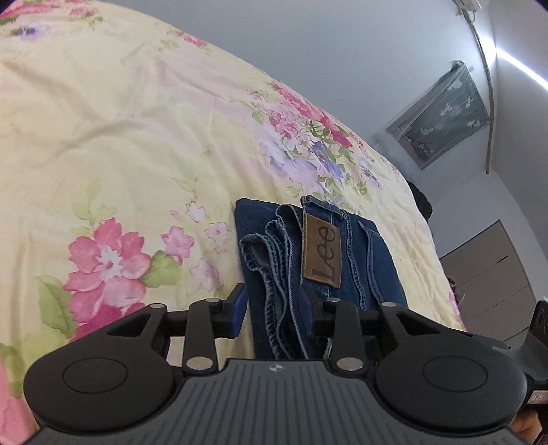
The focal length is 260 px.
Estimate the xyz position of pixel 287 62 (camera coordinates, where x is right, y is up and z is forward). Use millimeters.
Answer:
(85, 1105, 1449)

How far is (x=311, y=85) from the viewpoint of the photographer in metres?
1.607

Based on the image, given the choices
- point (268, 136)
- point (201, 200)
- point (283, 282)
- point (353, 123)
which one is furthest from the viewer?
point (353, 123)

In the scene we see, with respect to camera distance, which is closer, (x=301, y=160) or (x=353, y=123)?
(x=301, y=160)

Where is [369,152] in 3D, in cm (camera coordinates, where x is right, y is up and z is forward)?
(31.4, 25.1, 78.3)

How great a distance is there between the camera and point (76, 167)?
176mm

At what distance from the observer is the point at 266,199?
1.080 feet

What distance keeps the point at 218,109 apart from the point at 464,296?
9.961 ft

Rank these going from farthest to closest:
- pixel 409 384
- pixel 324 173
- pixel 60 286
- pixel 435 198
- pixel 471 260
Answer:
pixel 435 198
pixel 471 260
pixel 324 173
pixel 60 286
pixel 409 384

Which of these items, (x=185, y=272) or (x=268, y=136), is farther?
(x=268, y=136)

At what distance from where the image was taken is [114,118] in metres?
0.223

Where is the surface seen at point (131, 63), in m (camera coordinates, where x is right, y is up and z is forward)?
(-0.219, 0.251, 0.282)

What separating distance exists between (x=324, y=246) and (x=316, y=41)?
165.4cm

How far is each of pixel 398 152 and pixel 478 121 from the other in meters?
1.046

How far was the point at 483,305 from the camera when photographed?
78.17 inches

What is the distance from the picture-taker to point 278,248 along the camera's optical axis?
9.82 inches

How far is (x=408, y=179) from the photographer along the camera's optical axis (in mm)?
2494

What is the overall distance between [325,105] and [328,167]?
151.5 centimetres

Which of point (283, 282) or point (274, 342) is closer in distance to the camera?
point (274, 342)

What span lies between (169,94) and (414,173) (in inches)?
107.49

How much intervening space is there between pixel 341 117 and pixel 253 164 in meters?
1.805

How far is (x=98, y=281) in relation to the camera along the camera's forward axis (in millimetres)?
152

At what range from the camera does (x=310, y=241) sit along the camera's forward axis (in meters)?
0.259
